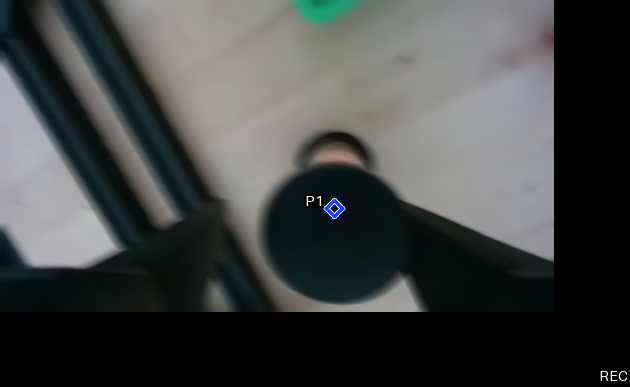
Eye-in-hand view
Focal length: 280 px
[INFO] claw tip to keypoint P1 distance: 2.8 cm
